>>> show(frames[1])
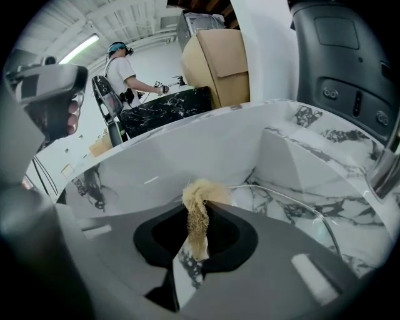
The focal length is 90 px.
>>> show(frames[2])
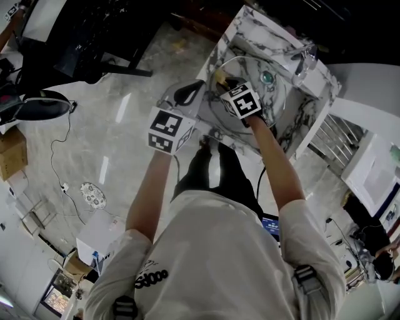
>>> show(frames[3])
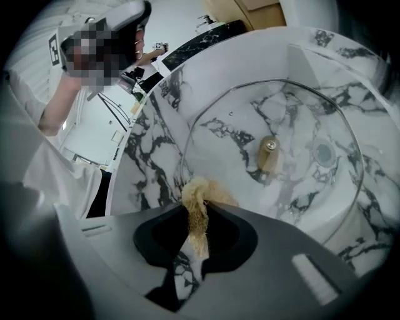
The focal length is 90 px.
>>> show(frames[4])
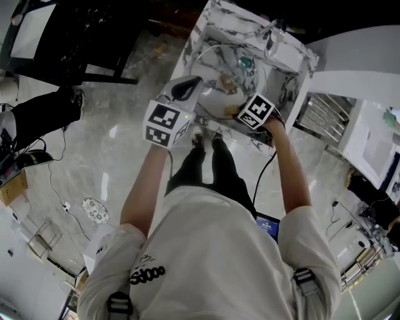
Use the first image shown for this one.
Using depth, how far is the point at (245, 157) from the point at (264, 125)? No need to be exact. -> 6 centimeters
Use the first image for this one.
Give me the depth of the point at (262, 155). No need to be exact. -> 16 centimeters
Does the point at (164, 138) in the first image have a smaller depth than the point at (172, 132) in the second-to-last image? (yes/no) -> yes
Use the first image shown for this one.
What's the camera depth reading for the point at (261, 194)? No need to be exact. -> 18 centimeters
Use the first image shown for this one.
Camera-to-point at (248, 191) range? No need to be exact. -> 19 centimeters
